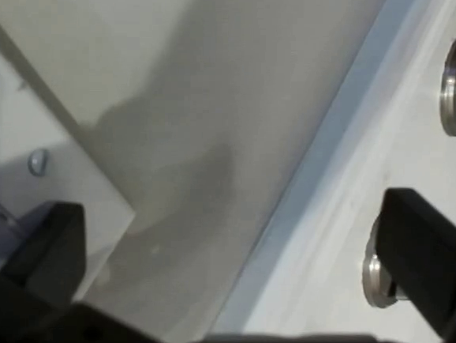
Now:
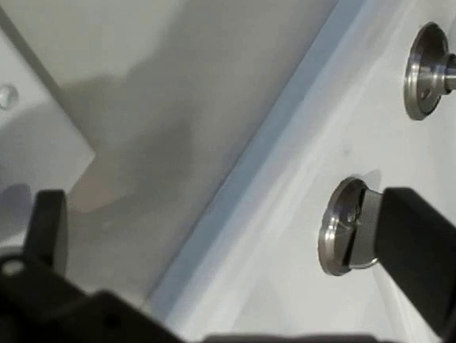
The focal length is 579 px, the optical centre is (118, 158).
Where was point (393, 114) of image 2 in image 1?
[430, 131]
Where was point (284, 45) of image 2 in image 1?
[321, 74]
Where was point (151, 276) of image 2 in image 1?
[196, 333]
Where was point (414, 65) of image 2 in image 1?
[450, 80]
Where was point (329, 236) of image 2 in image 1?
[374, 267]
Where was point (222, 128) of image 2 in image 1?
[263, 168]
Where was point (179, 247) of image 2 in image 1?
[224, 299]
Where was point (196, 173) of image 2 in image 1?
[238, 218]
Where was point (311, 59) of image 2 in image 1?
[349, 86]
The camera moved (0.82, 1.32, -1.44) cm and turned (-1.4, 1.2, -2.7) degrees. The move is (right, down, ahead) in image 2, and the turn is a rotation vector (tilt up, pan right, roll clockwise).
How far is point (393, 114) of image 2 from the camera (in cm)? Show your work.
Match in image 1: (430, 131)
Lens distortion: small
With the camera's turn undone = (430, 131) rotated by (1.4, -1.2, 2.7) degrees = (416, 131)
Shift in x = 416 - 393 = 23 px
Pixels from centre = 416 - 118 = 298 px
Depth = (focal length * move right - pixels from centre * move ahead) / shift = (579 * 0.82 - 298 * (-1.44)) / 23 = (474.78 - (-429.12)) / 23 = 903.9 / 23 = 39.3 cm
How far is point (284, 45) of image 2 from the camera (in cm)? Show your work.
Match in image 1: (321, 74)
Lens distortion: small
With the camera's turn undone = (321, 74) rotated by (1.4, -1.2, 2.7) degrees = (312, 70)
Shift in x = 312 - 284 = 28 px
Pixels from centre = 312 - 118 = 194 px
Depth = (focal length * move right - pixels from centre * move ahead) / shift = (579 * 0.82 - 194 * (-1.44)) / 28 = (474.78 - (-279.36)) / 28 = 754.14 / 28 = 26.9 cm
